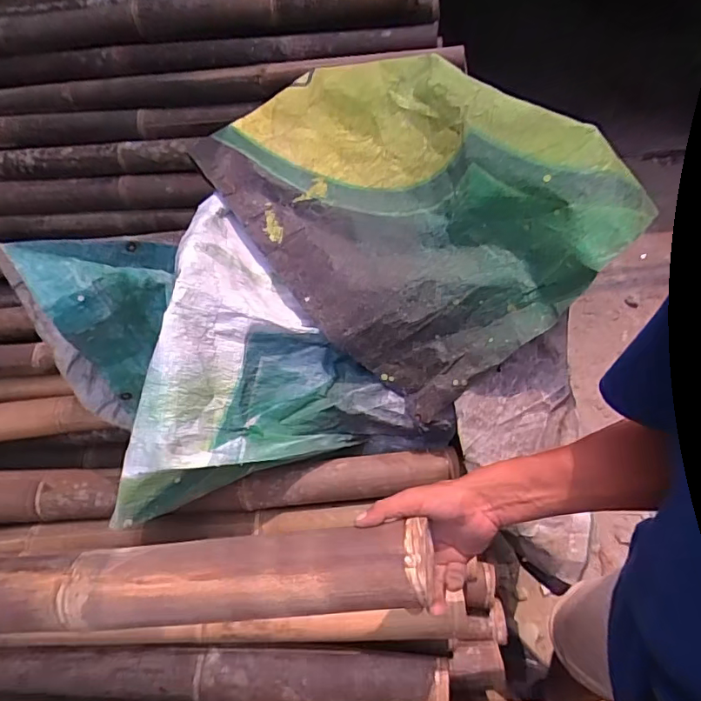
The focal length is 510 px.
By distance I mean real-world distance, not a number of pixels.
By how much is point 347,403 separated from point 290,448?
131 millimetres

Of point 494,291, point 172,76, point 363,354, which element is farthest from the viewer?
point 172,76

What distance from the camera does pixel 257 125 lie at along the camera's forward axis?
1.07 metres

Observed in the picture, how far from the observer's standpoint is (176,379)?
741 mm

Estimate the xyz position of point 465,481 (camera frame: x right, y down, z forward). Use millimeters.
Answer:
(117, 133, 519)

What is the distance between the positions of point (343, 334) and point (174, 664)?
559 mm

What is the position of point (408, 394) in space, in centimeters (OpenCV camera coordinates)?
(10.3, 7.8, 91.3)

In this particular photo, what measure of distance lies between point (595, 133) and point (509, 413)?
42.4 centimetres

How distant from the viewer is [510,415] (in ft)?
2.71

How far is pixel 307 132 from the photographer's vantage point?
3.458 ft

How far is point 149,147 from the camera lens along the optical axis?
1298 millimetres

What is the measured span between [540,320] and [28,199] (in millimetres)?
1314

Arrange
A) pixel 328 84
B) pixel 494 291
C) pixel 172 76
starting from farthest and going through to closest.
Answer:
pixel 172 76
pixel 328 84
pixel 494 291

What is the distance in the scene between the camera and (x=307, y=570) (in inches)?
19.50

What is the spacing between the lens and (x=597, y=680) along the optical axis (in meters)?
0.72

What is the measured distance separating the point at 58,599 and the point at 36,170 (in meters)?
1.19

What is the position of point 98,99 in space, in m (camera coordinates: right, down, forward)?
(-0.651, -0.648, 1.321)

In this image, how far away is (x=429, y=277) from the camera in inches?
33.23

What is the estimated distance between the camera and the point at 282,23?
50.79 inches

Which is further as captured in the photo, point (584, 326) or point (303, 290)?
point (584, 326)

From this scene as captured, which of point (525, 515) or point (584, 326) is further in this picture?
point (584, 326)

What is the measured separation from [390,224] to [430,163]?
0.423ft
